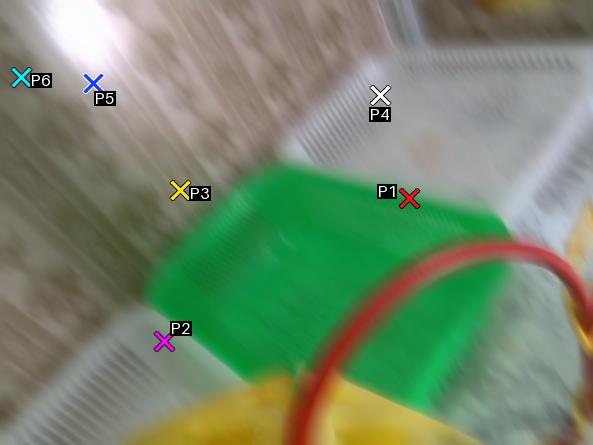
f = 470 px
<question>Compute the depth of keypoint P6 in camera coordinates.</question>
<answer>19.0 inches.</answer>
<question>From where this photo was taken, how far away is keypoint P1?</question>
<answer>18.8 inches.</answer>
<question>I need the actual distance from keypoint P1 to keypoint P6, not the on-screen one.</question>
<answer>16.6 inches.</answer>
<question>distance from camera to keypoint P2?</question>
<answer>20.2 inches.</answer>
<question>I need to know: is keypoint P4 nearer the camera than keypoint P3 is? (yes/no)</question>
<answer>No.</answer>
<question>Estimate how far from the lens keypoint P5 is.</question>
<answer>20.8 inches.</answer>
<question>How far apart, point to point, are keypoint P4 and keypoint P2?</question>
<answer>19.3 inches.</answer>
